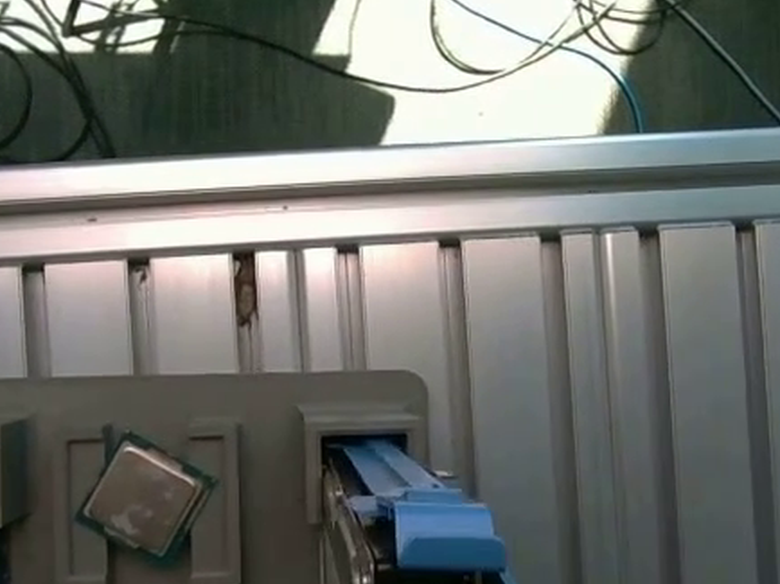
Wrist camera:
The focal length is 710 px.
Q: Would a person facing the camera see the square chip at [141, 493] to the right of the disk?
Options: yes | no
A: yes
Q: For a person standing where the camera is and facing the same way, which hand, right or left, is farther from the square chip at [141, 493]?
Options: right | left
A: right
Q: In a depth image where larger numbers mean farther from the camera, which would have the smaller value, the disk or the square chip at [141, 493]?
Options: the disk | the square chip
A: the disk
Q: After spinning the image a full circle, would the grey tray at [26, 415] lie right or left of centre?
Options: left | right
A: left
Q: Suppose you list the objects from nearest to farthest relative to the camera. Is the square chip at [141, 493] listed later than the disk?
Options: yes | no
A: yes
